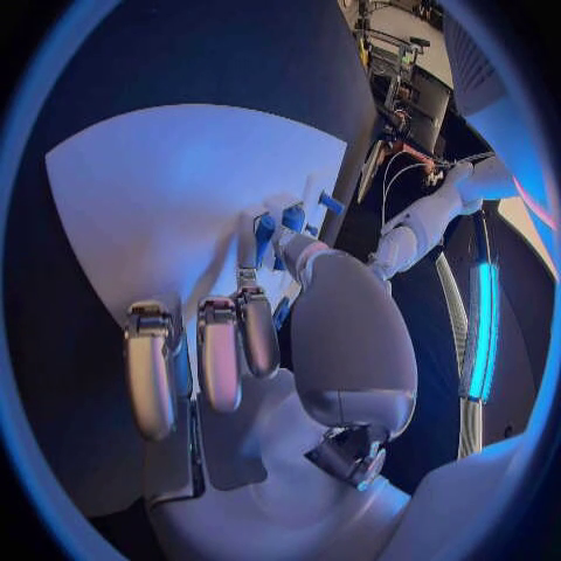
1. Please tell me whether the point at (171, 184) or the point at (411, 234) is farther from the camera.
the point at (411, 234)
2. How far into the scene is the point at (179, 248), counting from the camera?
0.092 metres
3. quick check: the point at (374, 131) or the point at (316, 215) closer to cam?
the point at (316, 215)
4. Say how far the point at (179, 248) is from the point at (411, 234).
0.450 metres
